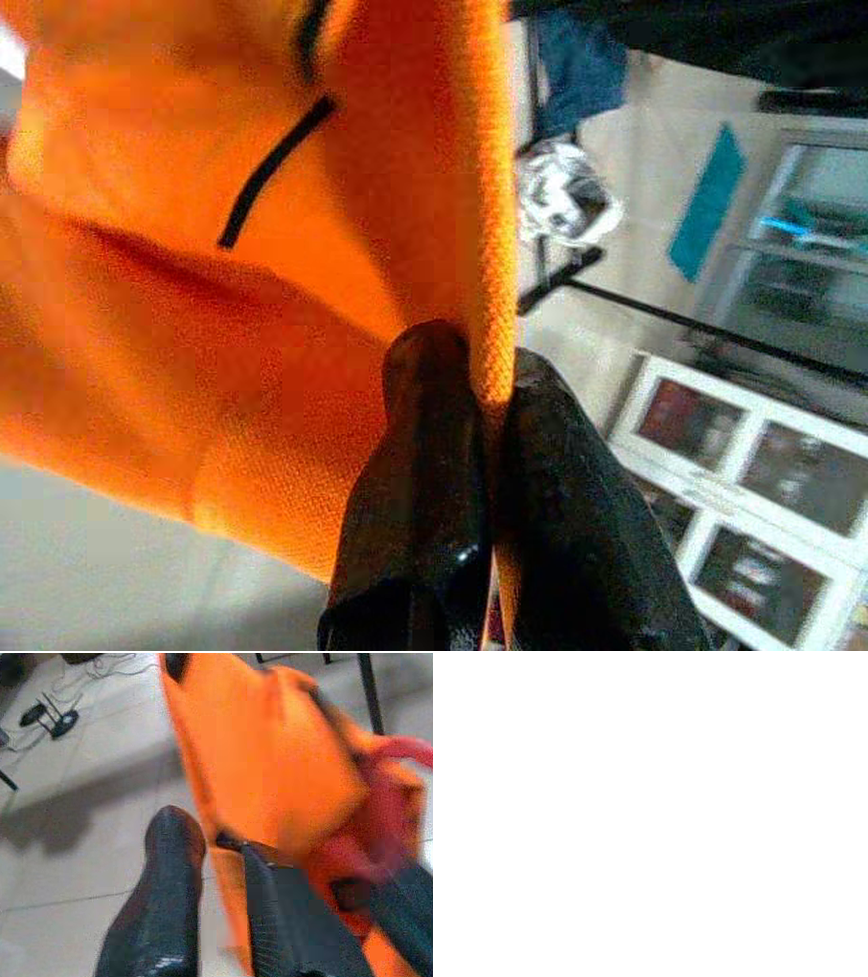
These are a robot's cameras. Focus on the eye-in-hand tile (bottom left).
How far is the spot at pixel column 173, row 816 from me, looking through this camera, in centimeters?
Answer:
approximately 10.1 cm
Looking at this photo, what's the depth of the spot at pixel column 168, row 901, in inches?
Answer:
approximately 2.7 in
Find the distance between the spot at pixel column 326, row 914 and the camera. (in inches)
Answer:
approximately 2.8 in
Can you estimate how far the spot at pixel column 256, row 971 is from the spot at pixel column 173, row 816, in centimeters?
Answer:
approximately 4.3 cm
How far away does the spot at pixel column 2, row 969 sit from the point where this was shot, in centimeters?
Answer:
approximately 111.1 cm
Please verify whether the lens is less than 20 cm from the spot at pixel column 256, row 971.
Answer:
yes
